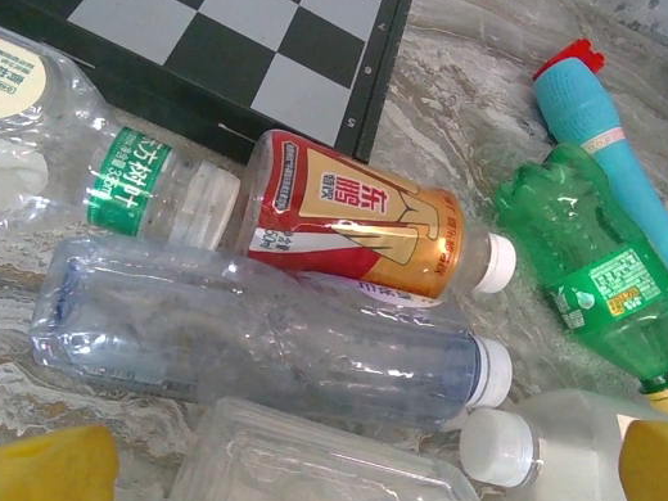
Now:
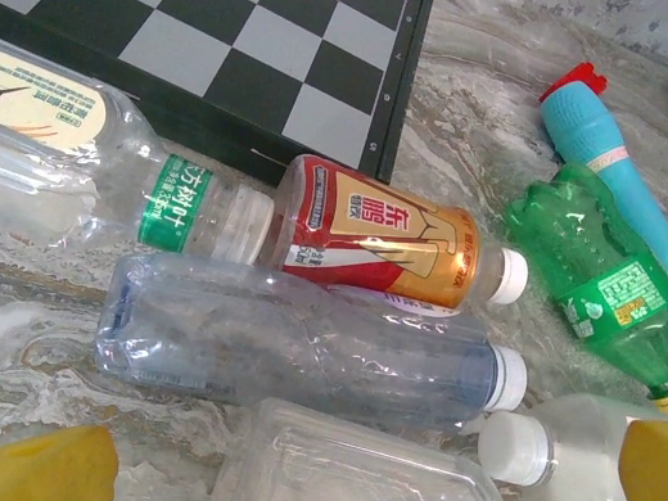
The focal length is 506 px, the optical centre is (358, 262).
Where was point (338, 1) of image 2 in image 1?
out of view
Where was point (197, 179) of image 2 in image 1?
[152, 155]
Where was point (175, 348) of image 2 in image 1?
[119, 342]
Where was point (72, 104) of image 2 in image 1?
[6, 68]
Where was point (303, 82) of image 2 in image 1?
[276, 52]
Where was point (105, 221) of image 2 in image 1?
[54, 201]
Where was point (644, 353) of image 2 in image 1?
[637, 345]
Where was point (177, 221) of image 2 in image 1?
[130, 201]
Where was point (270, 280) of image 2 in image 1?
[232, 267]
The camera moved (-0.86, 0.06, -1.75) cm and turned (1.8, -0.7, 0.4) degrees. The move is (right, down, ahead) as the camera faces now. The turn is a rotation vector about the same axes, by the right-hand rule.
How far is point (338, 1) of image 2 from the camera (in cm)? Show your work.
Match in image 1: out of view, so can't triangulate
Depth by eye ≈ 30.4 cm
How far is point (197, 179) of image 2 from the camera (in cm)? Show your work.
Match in image 1: (152, 155)
Lens distortion: small
Corrected for the turn = (152, 155) rotated by (-1.8, 0.7, -0.4) degrees = (160, 173)
Shift in x = 160 - 197 = -37 px
Pixels from centre = 160 - 358 = -198 px
Depth = (focal length · move right - pixels from centre · move ahead) / shift = (506 · (-0.86) - (-198) · (-1.75)) / (-37) = (-435.16 - 346.5) / (-37) = -781.66 / (-37) = 21.1 cm
